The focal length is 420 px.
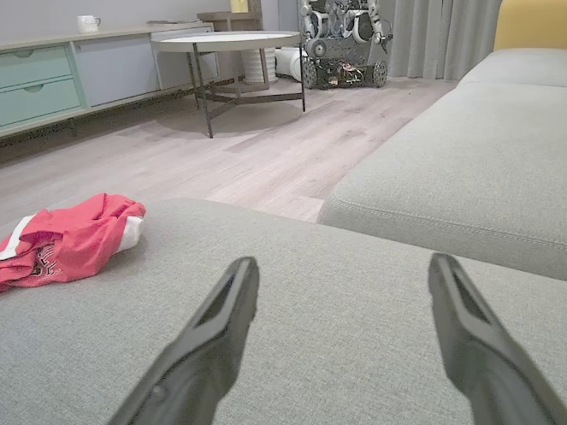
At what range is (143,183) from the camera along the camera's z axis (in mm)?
1777

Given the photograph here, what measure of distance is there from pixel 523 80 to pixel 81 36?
204.6cm

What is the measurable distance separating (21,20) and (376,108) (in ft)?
6.56

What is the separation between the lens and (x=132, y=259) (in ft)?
1.63

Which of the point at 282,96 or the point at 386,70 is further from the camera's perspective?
the point at 386,70

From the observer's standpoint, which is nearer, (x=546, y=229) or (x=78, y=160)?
(x=546, y=229)

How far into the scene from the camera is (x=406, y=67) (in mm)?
3744

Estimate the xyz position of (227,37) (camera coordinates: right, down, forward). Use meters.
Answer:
(-0.294, -0.947, 2.378)

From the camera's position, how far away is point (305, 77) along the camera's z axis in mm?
3446

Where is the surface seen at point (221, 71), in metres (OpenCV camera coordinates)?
(-0.485, -1.115, 3.482)

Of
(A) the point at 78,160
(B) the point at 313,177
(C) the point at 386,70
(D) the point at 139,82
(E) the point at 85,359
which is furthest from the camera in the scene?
(C) the point at 386,70

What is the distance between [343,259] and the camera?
0.46 metres

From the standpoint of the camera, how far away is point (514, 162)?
27.38 inches

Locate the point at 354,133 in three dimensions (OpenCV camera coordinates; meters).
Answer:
(0.375, -0.415, 2.216)

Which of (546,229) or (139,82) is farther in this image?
(139,82)

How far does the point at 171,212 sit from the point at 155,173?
130.5 centimetres

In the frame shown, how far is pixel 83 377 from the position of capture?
34.0cm

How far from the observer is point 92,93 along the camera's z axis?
236.2cm

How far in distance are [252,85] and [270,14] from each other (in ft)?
3.17

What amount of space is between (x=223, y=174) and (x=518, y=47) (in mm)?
2041

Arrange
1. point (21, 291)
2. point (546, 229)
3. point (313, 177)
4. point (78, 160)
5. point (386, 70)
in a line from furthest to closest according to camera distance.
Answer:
point (386, 70) > point (78, 160) > point (313, 177) > point (546, 229) > point (21, 291)

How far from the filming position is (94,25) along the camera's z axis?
7.909 ft

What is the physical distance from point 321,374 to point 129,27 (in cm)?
272.0
